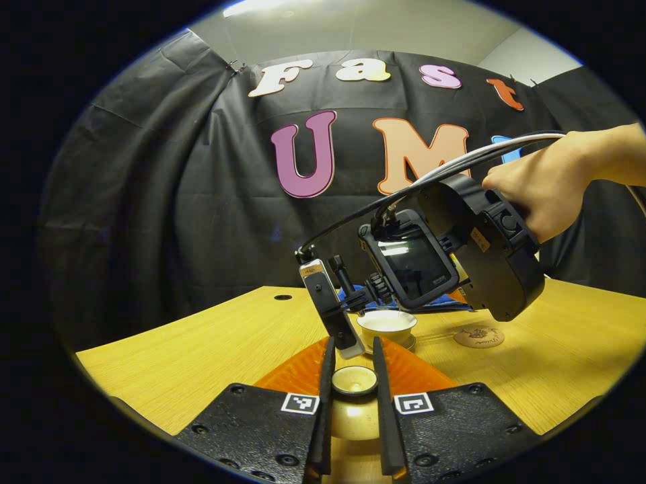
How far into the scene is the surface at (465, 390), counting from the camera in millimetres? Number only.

51

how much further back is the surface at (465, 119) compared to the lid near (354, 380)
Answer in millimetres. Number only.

447

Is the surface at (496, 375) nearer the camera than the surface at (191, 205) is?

yes

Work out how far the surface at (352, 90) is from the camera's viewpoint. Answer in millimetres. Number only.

626

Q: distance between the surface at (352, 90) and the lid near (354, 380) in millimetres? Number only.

920

